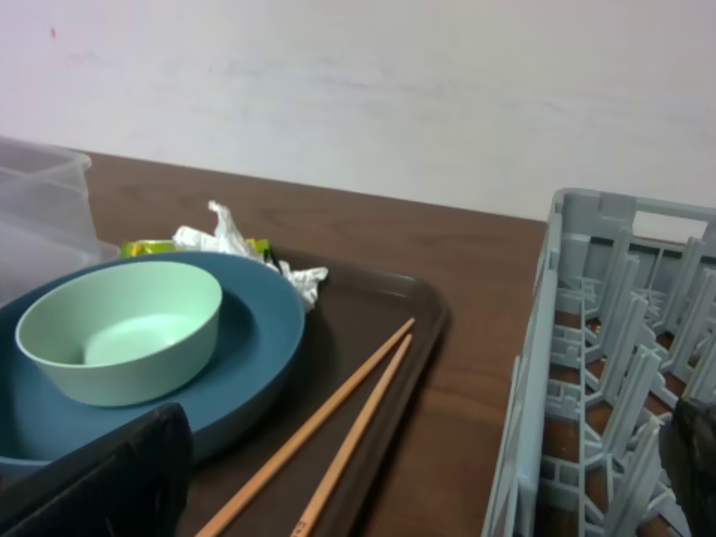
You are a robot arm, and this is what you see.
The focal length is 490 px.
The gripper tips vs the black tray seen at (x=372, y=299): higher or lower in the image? In the image, the gripper tips appear lower than the black tray seen at (x=372, y=299).
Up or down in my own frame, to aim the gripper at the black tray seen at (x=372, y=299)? For pointing at the black tray seen at (x=372, y=299), the required vertical shift in gripper coordinates is down.
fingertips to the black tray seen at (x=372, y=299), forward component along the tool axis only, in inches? Approx. 12.2 inches.
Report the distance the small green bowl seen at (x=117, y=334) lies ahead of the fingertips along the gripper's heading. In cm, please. Close to 22.8 centimeters.
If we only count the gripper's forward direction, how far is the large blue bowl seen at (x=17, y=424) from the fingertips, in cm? 14.2 centimeters or so.
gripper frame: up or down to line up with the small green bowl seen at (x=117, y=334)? The gripper should go down.
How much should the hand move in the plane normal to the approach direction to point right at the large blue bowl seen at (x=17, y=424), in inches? Move 9.2 inches to the left and 5.0 inches down.
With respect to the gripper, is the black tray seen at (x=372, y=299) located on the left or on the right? left
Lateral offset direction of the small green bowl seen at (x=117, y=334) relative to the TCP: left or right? Going by the photo, left.
